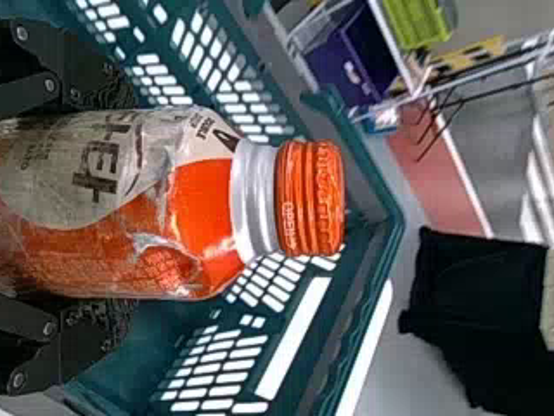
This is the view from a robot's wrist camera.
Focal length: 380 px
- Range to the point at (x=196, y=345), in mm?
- 457 millimeters
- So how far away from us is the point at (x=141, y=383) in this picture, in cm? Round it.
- 44 centimeters
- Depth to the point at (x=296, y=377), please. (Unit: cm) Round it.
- 33 centimeters
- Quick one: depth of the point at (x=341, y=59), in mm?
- 1649 millimeters
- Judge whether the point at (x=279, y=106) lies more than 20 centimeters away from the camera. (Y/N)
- Y
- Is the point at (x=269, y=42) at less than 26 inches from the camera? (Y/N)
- Y
